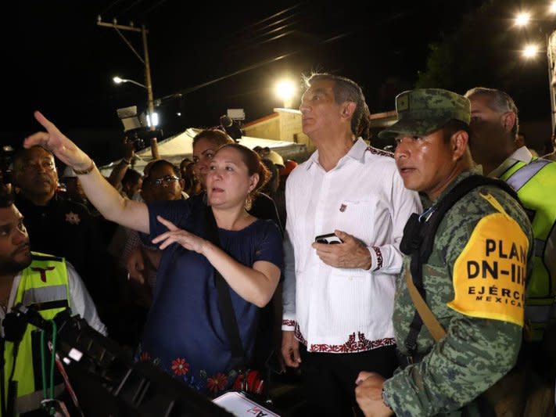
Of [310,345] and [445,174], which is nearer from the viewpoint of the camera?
[445,174]

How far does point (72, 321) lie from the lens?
125 cm

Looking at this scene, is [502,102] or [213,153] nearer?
[502,102]

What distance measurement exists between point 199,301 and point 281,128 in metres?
21.8

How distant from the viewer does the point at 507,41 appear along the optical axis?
24988 millimetres

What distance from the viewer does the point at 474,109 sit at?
2.80 meters

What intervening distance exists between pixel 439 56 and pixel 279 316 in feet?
91.2

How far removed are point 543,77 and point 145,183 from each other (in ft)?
86.0

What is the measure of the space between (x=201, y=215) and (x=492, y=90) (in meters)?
2.06

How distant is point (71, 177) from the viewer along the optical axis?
7491 millimetres

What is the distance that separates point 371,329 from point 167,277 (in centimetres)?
117

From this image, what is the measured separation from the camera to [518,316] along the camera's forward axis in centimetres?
144

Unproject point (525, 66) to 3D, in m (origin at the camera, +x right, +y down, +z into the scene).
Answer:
(13.56, -7.78, 23.95)

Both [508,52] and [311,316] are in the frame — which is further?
[508,52]

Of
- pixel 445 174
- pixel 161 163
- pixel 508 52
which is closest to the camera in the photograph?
pixel 445 174

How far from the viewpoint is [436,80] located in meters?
26.9

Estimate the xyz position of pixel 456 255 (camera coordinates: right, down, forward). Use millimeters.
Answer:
(630, 166, 1536)

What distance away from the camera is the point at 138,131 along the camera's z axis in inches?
548

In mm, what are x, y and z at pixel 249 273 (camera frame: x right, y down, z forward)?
(-140, 322, 2134)

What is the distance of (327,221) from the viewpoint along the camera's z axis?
8.56ft

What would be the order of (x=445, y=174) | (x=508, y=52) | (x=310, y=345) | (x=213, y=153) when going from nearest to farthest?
(x=445, y=174), (x=310, y=345), (x=213, y=153), (x=508, y=52)

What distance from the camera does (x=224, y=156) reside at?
250cm

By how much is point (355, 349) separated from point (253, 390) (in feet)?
2.49
